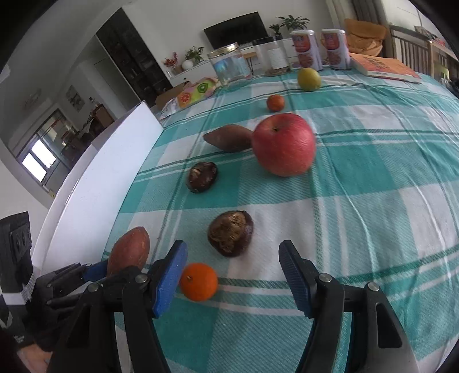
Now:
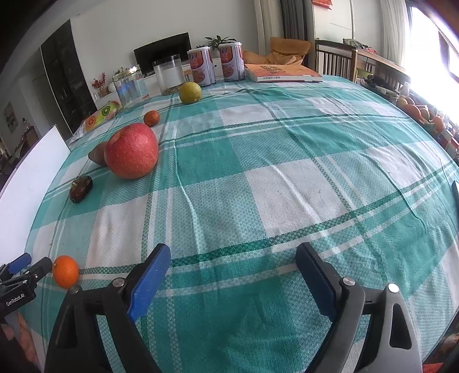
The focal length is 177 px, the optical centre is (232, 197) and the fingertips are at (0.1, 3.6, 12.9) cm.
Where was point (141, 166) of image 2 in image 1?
[304, 166]
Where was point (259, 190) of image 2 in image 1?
[412, 213]
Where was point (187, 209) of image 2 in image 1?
[359, 223]
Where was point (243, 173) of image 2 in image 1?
[397, 190]
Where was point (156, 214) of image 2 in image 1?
[327, 225]
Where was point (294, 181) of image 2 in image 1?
[432, 207]
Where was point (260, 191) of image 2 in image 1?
[412, 213]
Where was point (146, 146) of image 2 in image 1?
[311, 145]
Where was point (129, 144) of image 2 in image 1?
[298, 141]
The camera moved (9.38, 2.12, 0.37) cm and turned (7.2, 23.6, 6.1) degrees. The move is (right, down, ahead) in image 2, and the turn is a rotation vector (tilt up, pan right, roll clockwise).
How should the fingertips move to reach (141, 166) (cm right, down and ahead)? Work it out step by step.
In image 1: (304, 166)
Lens distortion: too large to triangulate
Estimated depth ≈ 16.9 cm
Right of the camera ≈ -9.7 cm
Down from the camera ≈ -3.3 cm
From the fingertips = (right, down, depth) − fingertips = (-9.7, -3.3, 16.9) − (0.1, 3.6, 12.9) = (-9.8, -6.9, 4.0) cm
Between the fingers? no
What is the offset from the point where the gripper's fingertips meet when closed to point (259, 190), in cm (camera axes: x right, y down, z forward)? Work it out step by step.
In image 1: (412, 213)
Lens distortion: too large to triangulate
Estimated depth ≈ 15.4 cm
Right of the camera = (x − centre x) × depth / focal length = (259 − 232) × 15.4 / 177 = 2.3 cm
Down from the camera = (y − centre y) × depth / focal length = (190 − 197) × 15.4 / 177 = -0.6 cm
From the fingertips = (right, down, depth) − fingertips = (2.3, -0.6, 15.4) − (0.1, 3.6, 12.9) = (2.2, -4.2, 2.5) cm
Between the fingers? no
